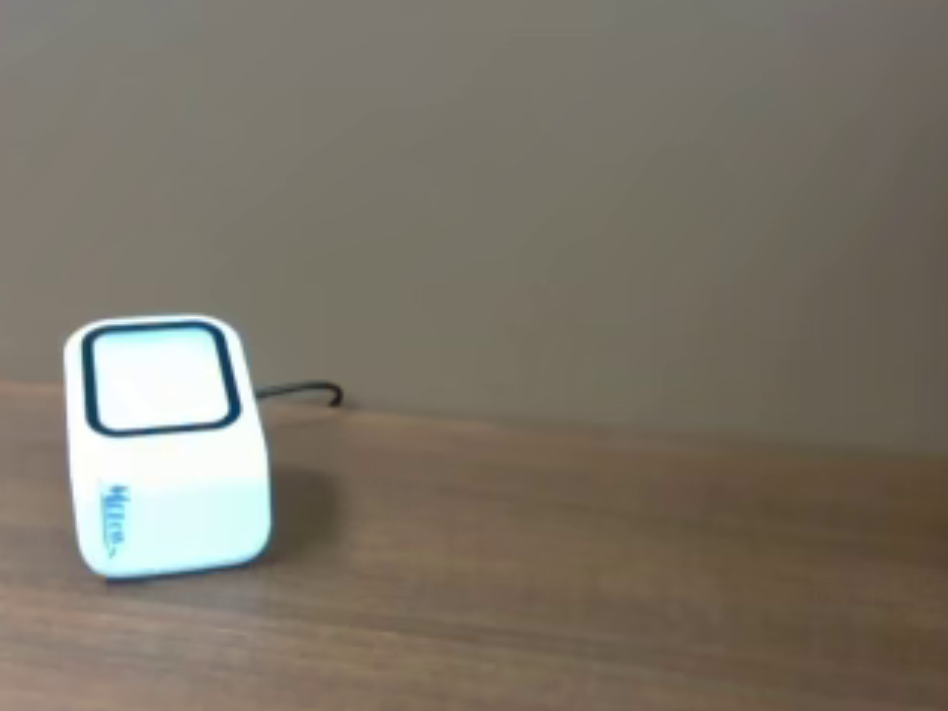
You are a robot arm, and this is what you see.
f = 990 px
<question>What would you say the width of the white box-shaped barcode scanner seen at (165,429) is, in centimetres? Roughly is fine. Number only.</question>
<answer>9</answer>
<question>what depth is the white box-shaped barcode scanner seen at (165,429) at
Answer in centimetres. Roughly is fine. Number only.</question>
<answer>45</answer>
